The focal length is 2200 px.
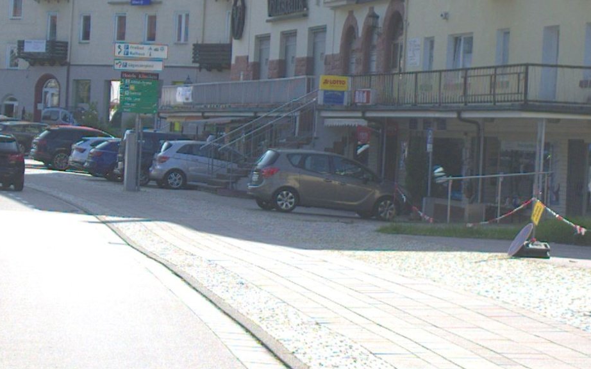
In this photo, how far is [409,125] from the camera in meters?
63.0

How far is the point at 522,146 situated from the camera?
57074 mm

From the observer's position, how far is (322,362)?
15699 millimetres

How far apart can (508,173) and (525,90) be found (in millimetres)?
8524

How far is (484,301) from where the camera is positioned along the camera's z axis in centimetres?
2219

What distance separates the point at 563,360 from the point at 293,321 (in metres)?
3.68

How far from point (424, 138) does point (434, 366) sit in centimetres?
4957

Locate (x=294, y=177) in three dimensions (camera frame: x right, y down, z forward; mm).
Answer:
(-19, -186, 54333)

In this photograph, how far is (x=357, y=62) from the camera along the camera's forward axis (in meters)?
72.6

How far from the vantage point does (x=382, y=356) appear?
16.3 m

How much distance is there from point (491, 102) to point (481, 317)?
31965mm

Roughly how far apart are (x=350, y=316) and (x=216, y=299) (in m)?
2.23

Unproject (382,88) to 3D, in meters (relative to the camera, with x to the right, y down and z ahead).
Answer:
(2.40, -2.61, 60.38)

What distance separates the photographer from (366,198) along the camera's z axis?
180 feet

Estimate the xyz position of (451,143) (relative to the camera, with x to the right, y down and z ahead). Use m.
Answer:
(3.99, -1.03, 56.46)

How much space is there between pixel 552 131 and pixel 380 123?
23.4 feet

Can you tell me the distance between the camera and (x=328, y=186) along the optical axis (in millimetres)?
54561

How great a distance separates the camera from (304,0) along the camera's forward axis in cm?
7981
